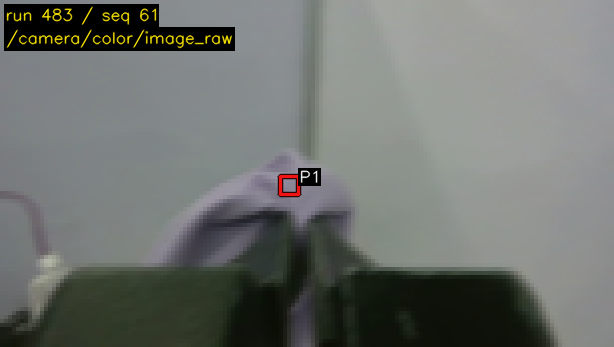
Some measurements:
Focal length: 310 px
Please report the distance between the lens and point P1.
About 0.129 m.
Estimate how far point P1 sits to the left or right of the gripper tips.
Left: 0.005 m.
